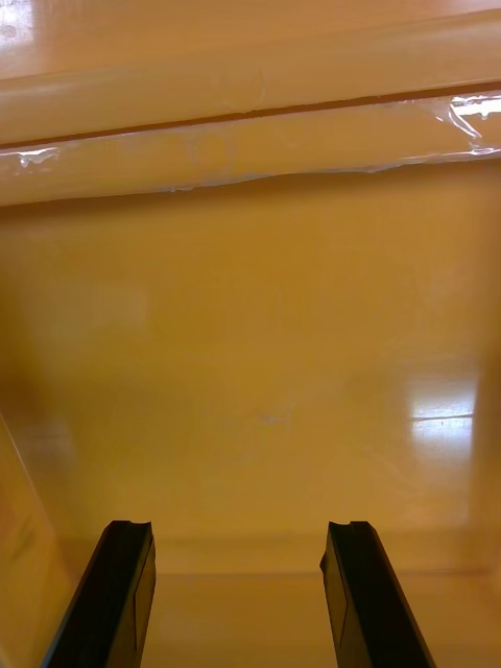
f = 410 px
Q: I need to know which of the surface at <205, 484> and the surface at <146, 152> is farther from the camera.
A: surface at <205, 484>
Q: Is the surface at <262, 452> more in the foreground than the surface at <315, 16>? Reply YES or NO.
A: NO
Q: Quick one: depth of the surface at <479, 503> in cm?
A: 25.2
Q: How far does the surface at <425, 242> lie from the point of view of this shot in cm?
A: 18.5
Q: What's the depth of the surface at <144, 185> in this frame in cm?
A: 11.8
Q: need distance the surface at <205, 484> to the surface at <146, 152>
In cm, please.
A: 20.3
